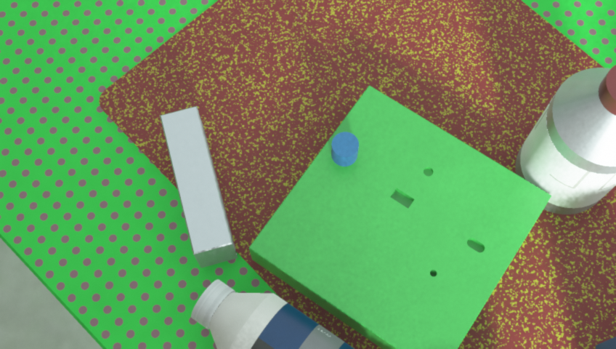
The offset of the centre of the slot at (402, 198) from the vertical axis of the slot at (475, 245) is 2.3 inches.
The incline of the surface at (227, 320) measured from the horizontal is 35 deg.
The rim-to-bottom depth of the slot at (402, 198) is 0.2 inches.
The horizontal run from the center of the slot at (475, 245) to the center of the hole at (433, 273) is 1.4 inches.
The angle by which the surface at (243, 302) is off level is 43 deg.
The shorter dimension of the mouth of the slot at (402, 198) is 0.3 inches.
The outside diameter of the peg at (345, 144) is 0.7 inches.
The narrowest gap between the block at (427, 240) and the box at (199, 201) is 0.4 inches.
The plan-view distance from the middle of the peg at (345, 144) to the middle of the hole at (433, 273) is 4.0 inches.
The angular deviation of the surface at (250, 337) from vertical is 77 deg.
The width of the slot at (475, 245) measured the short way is 0.3 inches.
